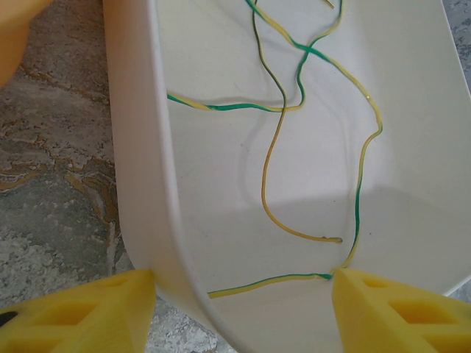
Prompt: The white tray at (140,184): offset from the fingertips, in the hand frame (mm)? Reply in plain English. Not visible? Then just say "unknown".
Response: 32 mm to the left, 31 mm up and 11 mm forward to get there.

